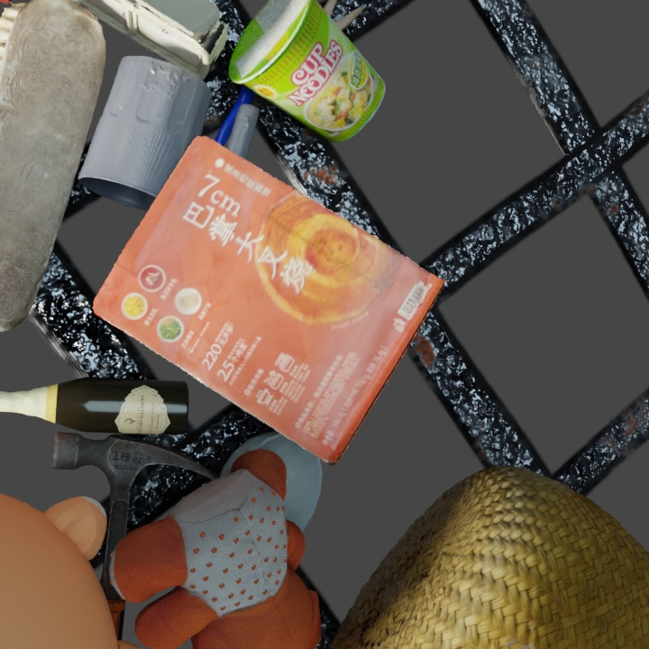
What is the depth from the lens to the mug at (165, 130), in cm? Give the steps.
Edge pixels: (104, 107), (247, 154)
Physical size across the view: about 12.2 cm
Apparent size = sqrt((247 - 104)^2 + (154 - 107)^2) = 151 px
Focal length: about 830 px
Depth = focal length * physical size / apparent size = 830 * 12.2 / 151 = 67.1 cm
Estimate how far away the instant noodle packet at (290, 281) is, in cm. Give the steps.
Edge pixels: (142, 218), (390, 374)
Physical size across the view: about 22.4 cm
Apparent size = sqrt((390 - 142)^2 + (374 - 218)^2) = 293 px
Depth = focal length * physical size / apparent size = 830 * 22.4 / 293 = 63.5 cm
